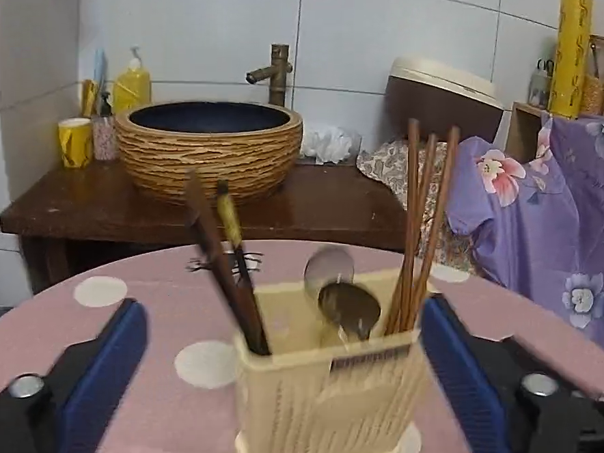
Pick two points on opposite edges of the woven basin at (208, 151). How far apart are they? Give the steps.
True size: about 34.2 cm
Edge pixels: (119, 153), (299, 149)
Size in the image = sqrt((299 - 119)^2 + (153 - 149)^2) = 180 px
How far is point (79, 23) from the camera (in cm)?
97.1
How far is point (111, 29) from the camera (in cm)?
98.9
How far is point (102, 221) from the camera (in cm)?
67.8
